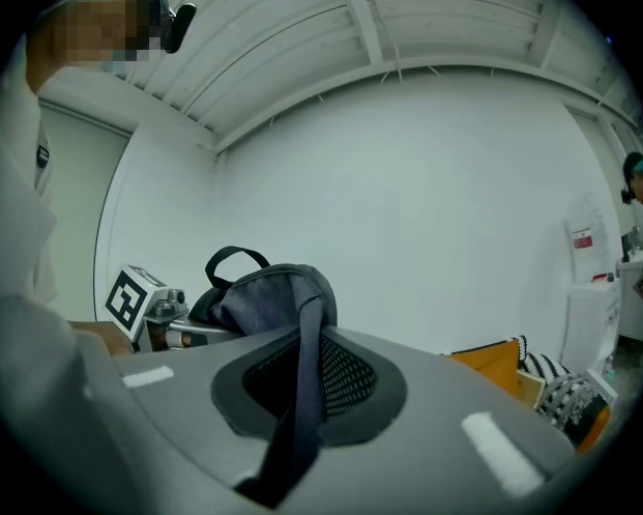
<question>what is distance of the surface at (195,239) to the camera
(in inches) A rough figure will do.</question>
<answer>Around 58 in.</answer>
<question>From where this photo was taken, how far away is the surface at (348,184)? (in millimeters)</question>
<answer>Around 1085 mm.</answer>
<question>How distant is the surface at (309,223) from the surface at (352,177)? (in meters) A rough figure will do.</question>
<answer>Around 0.48 m.</answer>
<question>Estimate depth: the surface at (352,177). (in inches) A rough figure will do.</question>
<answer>Around 42 in.</answer>
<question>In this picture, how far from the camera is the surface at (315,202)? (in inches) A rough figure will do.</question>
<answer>Around 46 in.</answer>
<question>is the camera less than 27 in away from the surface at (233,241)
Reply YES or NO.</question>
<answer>NO.</answer>
